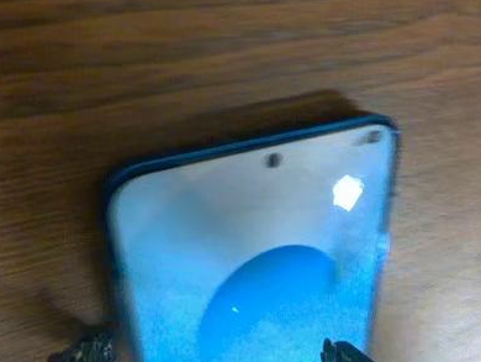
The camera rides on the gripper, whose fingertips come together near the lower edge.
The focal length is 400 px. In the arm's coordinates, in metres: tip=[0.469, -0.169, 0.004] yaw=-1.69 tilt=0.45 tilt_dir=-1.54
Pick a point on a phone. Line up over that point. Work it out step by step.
Phone: pixel (247, 221)
Going straight down, the gripper lands at: (198, 331)
Error right in the image ~ 0.013 m
Error up in the image ~ 0.029 m
Image right, in the arm's axes = (cos(yaw), sin(yaw)) = (cos(-1.69), sin(-1.69)) = (-0.119, -0.993)
Image up, in the arm's axes = (-sin(yaw), cos(yaw)) = (0.993, -0.119)
Move = error right * image right + error up * image up = 0.013 * (-0.119, -0.993) + 0.029 * (0.993, -0.119) = (0.027, -0.016) m
Target = tip + move = (0.469, -0.169) + (0.027, -0.016) = (0.496, -0.185) m
Length of the move = sqrt(0.027**2 + (-0.016)**2) = 0.031 m
Lined up already (within 0.02 m)? 0.031 >= 0.02, so no
